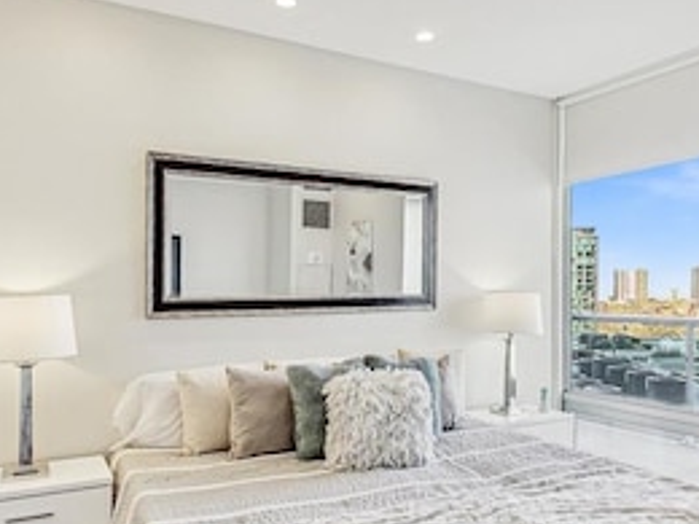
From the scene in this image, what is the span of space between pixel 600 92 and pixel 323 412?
294 cm

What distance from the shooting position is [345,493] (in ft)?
7.73

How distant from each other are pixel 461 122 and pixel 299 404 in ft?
7.66

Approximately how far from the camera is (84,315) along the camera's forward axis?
126 inches

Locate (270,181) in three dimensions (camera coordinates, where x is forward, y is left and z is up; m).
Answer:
(3.70, 0.42, 0.42)

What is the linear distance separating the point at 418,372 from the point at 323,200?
49.7 inches

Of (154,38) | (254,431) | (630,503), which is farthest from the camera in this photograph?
(154,38)

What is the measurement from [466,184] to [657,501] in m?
2.61

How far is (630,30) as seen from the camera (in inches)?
141

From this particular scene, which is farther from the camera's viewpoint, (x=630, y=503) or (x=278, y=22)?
(x=278, y=22)

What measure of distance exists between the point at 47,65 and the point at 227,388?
66.2 inches

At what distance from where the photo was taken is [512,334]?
13.9ft

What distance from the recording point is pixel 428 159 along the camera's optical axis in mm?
4253

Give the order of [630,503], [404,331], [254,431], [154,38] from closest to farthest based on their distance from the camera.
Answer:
[630,503] → [254,431] → [154,38] → [404,331]

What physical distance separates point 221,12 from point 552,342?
3.02m

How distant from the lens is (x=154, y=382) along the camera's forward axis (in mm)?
3173

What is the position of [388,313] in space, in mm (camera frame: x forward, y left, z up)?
(4037, -241, -328)

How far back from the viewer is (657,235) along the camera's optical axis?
4.22 metres

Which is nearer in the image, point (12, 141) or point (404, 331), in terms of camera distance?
point (12, 141)

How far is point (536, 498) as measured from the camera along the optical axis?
88.3 inches

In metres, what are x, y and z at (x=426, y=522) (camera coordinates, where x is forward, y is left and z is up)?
(2.06, -0.25, -0.83)

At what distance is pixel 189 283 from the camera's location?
11.3ft

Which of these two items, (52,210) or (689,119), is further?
(689,119)
